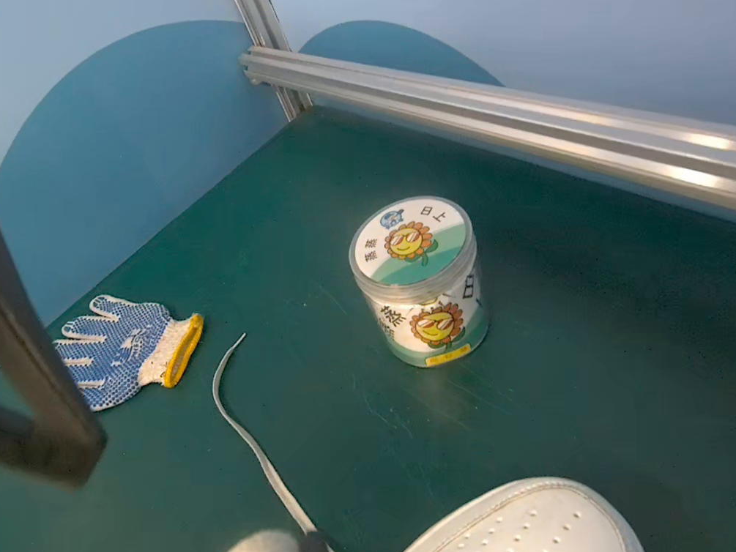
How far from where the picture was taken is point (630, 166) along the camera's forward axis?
0.346 m

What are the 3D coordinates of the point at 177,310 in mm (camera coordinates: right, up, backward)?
(-209, -34, -508)

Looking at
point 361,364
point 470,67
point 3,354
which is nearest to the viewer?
point 3,354

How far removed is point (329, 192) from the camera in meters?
0.557

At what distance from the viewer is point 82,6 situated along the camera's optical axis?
53.0 cm

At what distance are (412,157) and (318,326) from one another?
0.217 metres

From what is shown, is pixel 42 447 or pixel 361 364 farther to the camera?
pixel 361 364

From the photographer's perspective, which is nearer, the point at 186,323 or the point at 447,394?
the point at 447,394

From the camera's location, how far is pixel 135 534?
0.351m

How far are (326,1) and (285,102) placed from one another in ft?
0.590

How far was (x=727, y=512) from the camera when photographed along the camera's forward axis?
10.78 inches

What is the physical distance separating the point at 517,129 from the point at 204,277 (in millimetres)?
340

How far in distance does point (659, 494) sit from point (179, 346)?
0.371 m

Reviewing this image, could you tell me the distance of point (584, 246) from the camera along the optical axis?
15.91 inches

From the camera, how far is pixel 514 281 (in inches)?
15.84

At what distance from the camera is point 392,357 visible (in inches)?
15.29

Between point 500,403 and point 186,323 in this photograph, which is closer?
point 500,403

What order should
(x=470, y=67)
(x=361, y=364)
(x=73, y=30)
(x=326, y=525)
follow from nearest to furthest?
(x=326, y=525), (x=361, y=364), (x=470, y=67), (x=73, y=30)

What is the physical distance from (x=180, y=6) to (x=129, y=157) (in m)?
0.191

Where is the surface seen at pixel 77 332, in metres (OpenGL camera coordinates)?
(-0.341, -0.061, -0.528)

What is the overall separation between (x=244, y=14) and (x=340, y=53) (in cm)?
16.3

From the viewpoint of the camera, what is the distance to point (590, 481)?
297 millimetres

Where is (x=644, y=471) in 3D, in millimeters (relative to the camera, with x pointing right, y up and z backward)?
(145, -99, -294)
